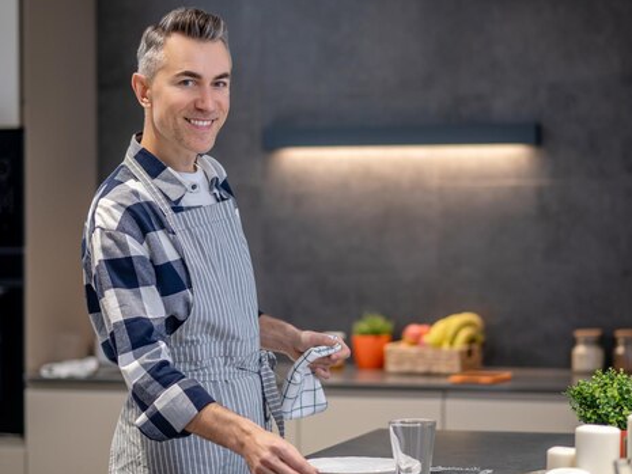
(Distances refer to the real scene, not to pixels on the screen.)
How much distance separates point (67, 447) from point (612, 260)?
1.91 meters

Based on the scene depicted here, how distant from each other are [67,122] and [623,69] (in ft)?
6.30

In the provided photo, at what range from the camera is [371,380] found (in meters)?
4.30

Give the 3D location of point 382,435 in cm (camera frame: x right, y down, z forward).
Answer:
(13, 40, 280)

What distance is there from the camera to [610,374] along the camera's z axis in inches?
81.8

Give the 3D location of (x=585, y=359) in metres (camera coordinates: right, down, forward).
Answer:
(0.88, 0.40, 4.53)

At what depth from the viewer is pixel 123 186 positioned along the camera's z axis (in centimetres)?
239

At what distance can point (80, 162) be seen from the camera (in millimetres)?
4959

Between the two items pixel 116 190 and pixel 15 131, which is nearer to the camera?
pixel 116 190

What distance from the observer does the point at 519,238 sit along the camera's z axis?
4.73 meters

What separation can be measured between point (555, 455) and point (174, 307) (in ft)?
2.32

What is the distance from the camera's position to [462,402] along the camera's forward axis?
419 centimetres

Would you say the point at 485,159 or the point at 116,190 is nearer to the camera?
the point at 116,190

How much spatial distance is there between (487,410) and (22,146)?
5.71 ft

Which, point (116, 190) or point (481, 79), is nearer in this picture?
point (116, 190)

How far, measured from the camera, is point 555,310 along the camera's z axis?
15.4ft

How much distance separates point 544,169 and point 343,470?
2.74 meters

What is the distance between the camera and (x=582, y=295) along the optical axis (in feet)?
15.3

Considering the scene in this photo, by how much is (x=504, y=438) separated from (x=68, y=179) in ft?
8.37

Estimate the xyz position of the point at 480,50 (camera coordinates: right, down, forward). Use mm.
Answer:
(566, -641, 4759)

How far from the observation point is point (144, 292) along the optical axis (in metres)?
2.25
